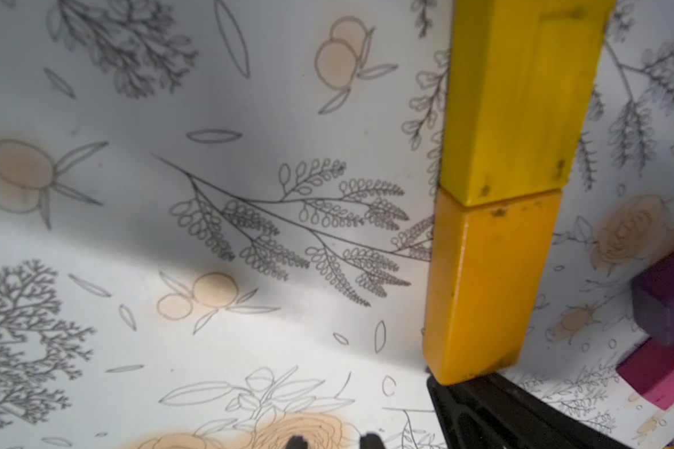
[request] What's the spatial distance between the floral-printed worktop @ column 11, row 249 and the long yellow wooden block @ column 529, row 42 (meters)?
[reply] 0.114 m.
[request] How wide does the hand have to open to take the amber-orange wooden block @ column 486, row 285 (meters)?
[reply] 0.032 m.
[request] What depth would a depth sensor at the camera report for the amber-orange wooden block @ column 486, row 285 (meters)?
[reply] 0.108 m.
